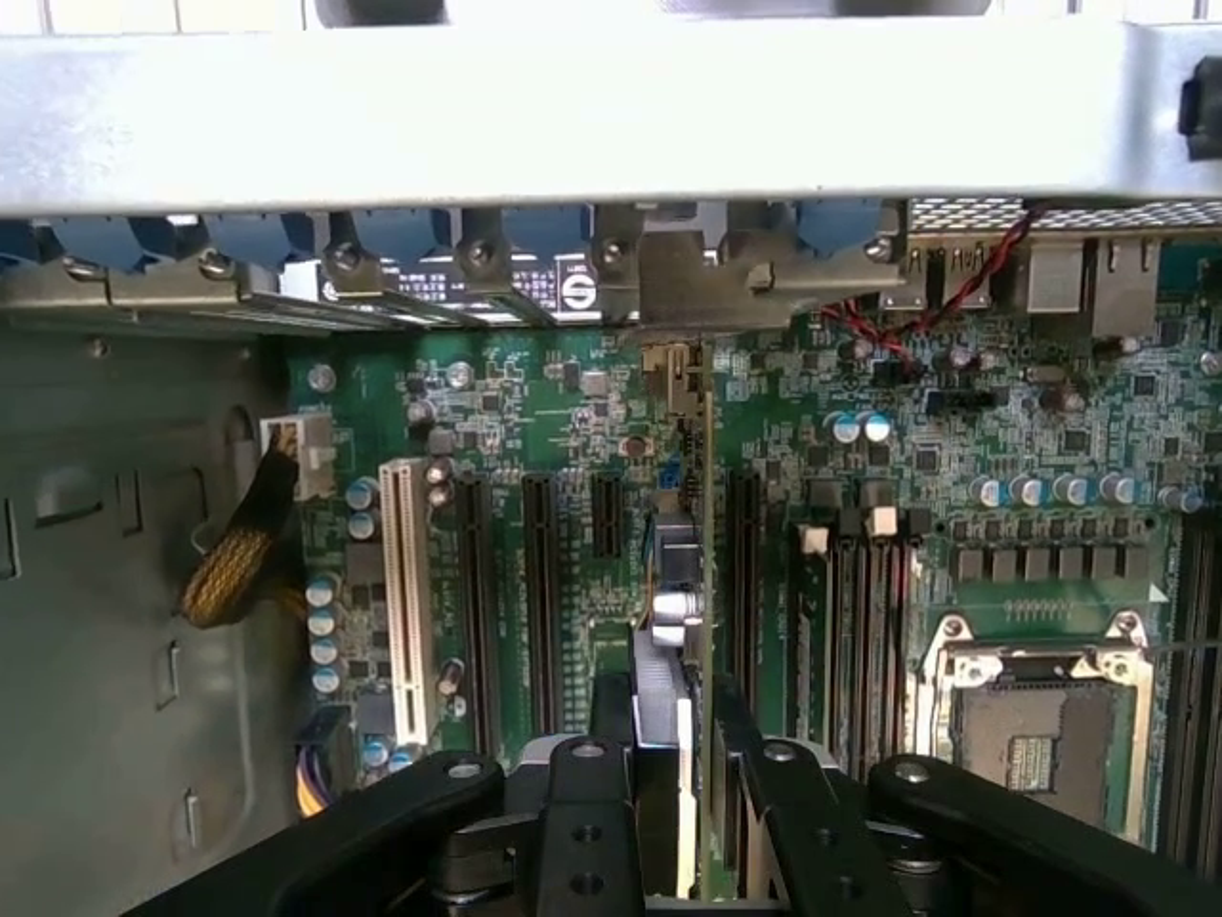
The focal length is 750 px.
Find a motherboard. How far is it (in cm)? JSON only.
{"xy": [951, 539], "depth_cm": 23.3}
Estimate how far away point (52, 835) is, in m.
0.139
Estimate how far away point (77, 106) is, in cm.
7.1
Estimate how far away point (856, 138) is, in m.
0.072
